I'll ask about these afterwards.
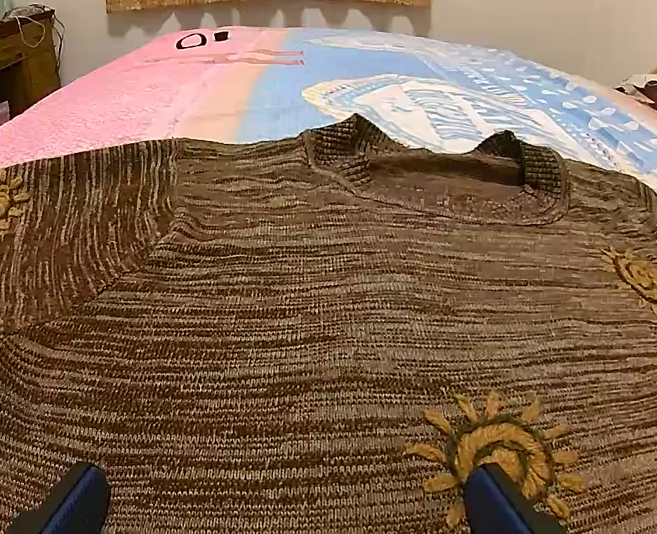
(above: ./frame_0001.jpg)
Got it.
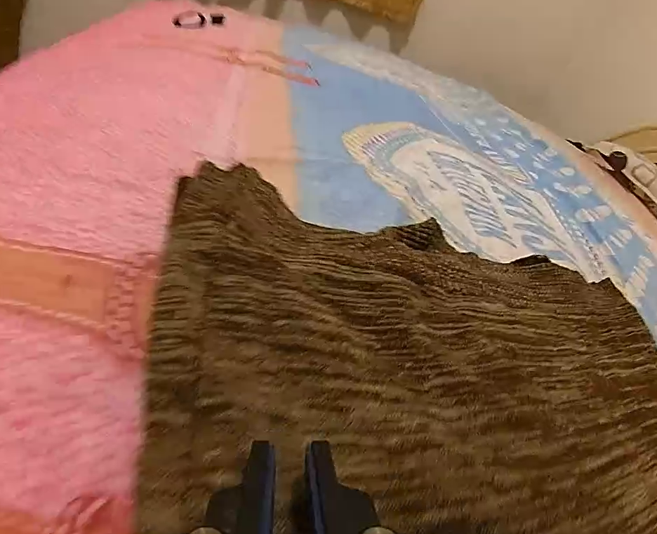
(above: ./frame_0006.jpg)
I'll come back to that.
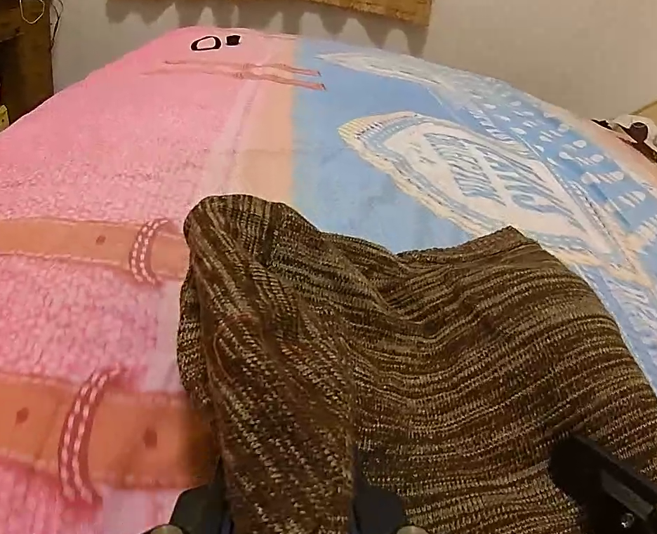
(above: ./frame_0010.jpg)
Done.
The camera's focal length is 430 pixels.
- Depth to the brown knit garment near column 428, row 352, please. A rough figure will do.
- 16 centimeters
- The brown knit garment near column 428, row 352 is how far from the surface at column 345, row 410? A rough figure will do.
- 7 centimeters
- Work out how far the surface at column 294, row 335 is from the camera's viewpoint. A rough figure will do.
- 12 centimeters
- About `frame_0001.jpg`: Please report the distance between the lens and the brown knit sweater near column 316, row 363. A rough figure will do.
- 13 centimeters
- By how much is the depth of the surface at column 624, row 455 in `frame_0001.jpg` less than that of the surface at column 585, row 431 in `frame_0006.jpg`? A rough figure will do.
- 8 centimeters
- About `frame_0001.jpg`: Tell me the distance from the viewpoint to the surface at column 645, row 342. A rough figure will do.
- 15 centimeters
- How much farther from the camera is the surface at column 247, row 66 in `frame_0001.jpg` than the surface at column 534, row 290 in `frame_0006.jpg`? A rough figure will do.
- 25 centimeters
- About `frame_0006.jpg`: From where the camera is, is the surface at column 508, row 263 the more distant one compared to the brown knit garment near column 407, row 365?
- yes
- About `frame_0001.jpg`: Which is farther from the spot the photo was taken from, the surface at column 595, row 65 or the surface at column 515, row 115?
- the surface at column 595, row 65
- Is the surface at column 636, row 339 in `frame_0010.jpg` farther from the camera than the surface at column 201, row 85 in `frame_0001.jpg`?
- no
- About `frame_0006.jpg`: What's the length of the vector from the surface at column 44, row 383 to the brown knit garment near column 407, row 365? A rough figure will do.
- 14 centimeters
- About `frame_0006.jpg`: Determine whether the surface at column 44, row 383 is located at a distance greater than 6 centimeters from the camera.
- yes
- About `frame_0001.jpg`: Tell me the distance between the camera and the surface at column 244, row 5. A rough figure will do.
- 174 centimeters
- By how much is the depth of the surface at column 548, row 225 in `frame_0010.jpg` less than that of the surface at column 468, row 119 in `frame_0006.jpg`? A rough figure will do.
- 35 centimeters
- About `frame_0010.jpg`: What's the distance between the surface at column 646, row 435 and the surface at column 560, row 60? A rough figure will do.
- 243 centimeters
